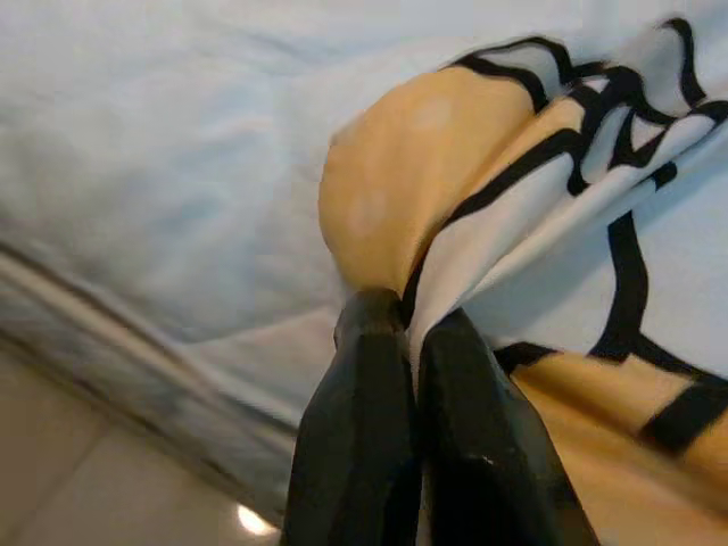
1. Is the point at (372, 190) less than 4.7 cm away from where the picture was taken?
no
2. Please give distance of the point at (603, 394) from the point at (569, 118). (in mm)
56 mm
